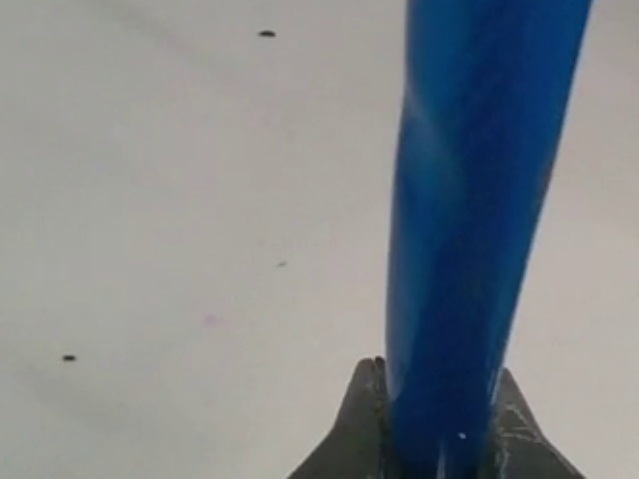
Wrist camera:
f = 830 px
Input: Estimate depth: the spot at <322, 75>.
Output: ~0.516 m.
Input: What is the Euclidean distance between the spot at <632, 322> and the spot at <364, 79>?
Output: ~0.218 m.
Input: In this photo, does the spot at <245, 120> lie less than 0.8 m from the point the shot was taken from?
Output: Yes.
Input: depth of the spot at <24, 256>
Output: ~0.457 m.
